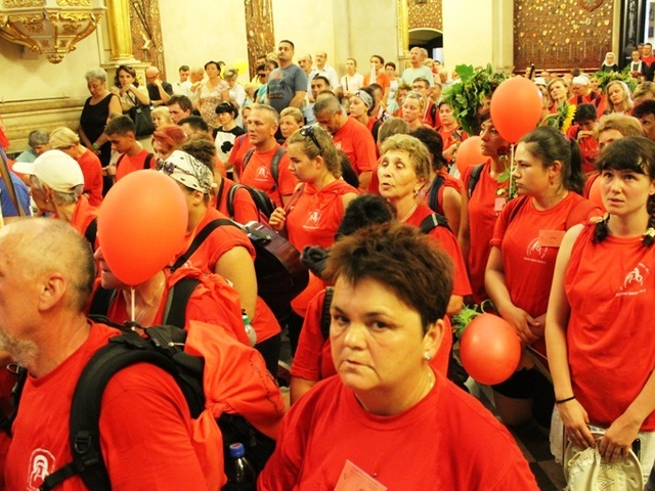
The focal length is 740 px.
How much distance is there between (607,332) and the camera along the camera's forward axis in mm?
3005

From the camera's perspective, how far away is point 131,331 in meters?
1.95

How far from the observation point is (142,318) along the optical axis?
267cm

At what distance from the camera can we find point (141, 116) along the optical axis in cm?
923

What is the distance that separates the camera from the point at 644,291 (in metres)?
2.91

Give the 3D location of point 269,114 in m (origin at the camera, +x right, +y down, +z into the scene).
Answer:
(-0.47, -1.07, 6.04)

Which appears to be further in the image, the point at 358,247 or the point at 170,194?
the point at 170,194

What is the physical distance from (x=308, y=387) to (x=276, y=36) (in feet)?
47.4

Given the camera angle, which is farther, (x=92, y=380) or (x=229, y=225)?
(x=229, y=225)

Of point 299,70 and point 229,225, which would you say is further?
point 299,70

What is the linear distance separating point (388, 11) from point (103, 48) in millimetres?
8149

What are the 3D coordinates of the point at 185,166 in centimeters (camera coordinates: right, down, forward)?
(-64, -36, 333)

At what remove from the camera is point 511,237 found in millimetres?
3771

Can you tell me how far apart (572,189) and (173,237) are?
87.6 inches

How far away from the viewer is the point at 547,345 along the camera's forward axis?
3248mm

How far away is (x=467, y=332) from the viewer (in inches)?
133

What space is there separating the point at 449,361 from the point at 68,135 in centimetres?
423

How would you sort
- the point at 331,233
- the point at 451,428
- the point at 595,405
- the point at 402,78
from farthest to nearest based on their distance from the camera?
1. the point at 402,78
2. the point at 331,233
3. the point at 595,405
4. the point at 451,428

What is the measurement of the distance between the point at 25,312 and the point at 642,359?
2.30 meters

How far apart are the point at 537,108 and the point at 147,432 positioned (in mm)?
3474

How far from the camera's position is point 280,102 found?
992cm

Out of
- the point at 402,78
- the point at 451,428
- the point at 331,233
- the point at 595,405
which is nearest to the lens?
the point at 451,428

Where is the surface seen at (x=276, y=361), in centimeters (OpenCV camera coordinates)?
(-24, 56, 354)
